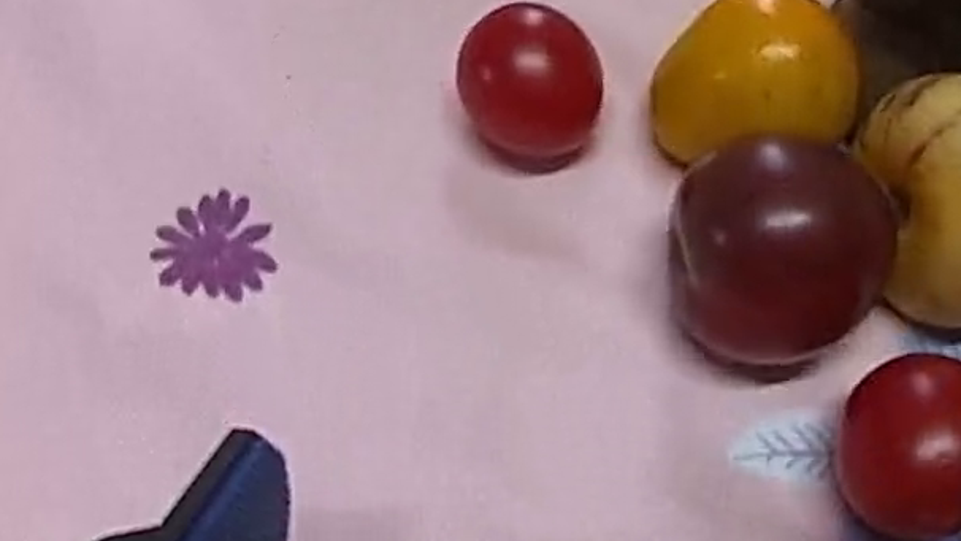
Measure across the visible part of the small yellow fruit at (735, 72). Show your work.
Real size ~ 4.1 cm
Opposite edges: (650, 85), (856, 56)
Size in pixels = sqrt((856 - 650)**2 + (85 - 56)**2) = 208 px
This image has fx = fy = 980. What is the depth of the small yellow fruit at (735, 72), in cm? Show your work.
Depth = focal length * real size / size in pixels = 980 * 4.1 / 208 = 19.3 cm
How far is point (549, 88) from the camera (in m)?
0.19
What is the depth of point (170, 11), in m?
0.21
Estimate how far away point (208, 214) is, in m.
0.18
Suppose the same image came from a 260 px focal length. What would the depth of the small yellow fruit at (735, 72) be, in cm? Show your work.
Depth = focal length * real size / size in pixels = 260 * 4.1 / 208 = 5.1 cm
